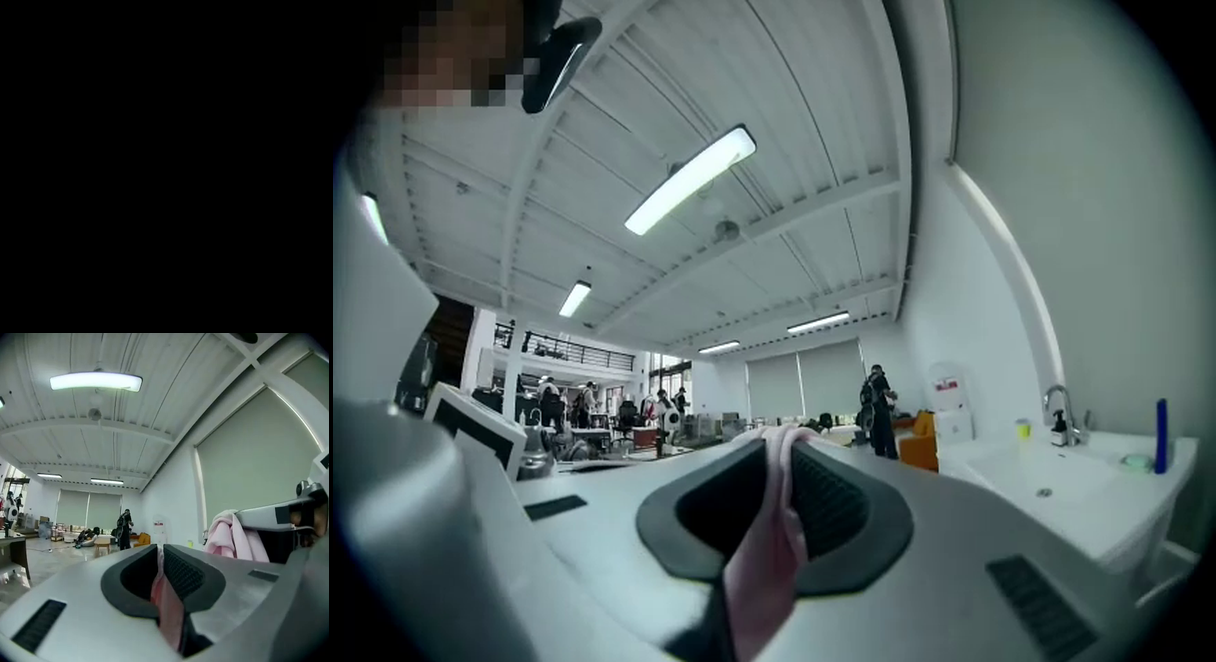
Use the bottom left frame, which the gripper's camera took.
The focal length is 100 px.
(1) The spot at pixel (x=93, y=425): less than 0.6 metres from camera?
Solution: no
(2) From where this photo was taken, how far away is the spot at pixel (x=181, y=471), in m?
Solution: 1.93 metres
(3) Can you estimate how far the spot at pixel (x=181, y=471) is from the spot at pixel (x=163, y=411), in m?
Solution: 1.17 metres
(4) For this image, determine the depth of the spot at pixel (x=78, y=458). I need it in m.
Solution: 2.24 metres
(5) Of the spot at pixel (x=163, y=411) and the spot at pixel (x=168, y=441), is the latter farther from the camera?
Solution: yes
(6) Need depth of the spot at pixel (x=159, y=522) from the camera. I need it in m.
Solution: 2.27 metres
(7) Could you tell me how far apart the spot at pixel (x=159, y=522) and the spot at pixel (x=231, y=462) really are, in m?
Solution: 1.86 metres
